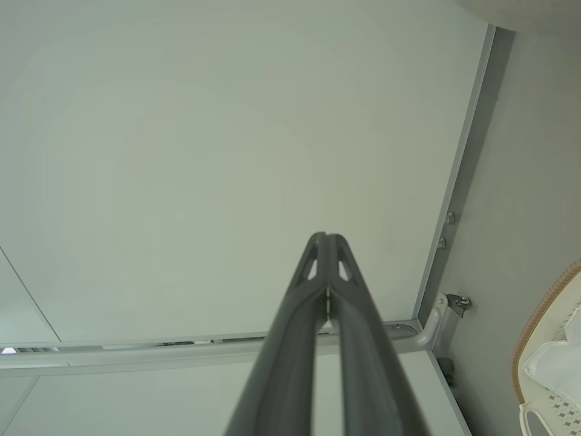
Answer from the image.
<question>distance camera the spot at pixel x=465, y=178
I need it in centimeters. Answer in JSON.</question>
<answer>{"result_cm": 77.9}</answer>
<question>distance camera the spot at pixel x=301, y=216
I need it in centimeters. Answer in JSON.</question>
<answer>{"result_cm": 76.9}</answer>
<question>distance camera the spot at pixel x=471, y=246
I need it in centimeters. Answer in JSON.</question>
<answer>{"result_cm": 75.8}</answer>
<question>distance camera the spot at pixel x=531, y=275
I need it in centimeters. Answer in JSON.</question>
<answer>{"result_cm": 55.7}</answer>
<question>distance camera the spot at pixel x=366, y=157
I need it in centimeters. Answer in JSON.</question>
<answer>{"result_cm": 69.1}</answer>
<question>distance camera the spot at pixel x=123, y=386
I need it in centimeters. Answer in JSON.</question>
<answer>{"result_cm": 85.0}</answer>
